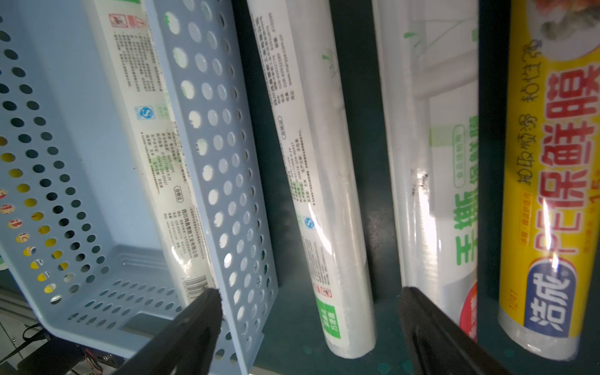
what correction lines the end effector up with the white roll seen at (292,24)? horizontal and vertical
left by 1.3cm, then up by 10.9cm
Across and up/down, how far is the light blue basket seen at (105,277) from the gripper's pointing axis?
left by 26.3cm, then down by 13.3cm
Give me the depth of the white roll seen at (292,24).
11.5cm
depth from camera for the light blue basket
26.9cm
